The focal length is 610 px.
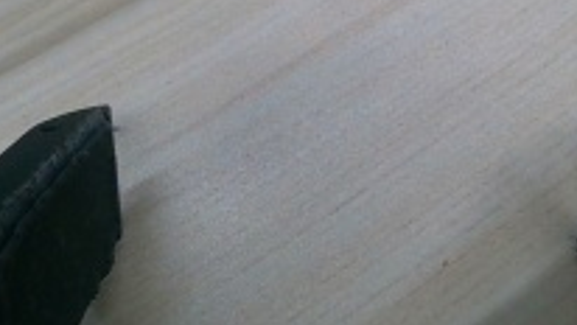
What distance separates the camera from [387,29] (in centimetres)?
12.6

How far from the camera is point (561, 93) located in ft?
0.390

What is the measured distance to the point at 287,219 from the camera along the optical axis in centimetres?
11.1

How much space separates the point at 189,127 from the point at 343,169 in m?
0.031

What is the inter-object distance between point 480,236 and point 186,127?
0.058 m

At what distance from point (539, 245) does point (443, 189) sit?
0.062ft

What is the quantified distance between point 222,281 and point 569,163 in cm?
6.7

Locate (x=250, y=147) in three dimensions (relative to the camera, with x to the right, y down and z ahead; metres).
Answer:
(-0.007, -0.003, 0.116)

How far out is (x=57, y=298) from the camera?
0.247 ft

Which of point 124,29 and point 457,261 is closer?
point 457,261

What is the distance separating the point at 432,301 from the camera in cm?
10.5

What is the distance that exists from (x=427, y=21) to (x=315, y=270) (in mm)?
58

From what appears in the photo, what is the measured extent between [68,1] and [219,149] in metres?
0.050

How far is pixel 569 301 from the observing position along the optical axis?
0.341 feet

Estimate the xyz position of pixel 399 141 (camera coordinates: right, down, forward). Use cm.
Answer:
(2.1, -0.4, 11.6)

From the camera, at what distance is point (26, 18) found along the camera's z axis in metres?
0.129

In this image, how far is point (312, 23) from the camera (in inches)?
4.98

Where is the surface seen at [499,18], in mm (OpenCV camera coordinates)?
(45, -31, 126)

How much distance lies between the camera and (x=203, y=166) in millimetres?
115
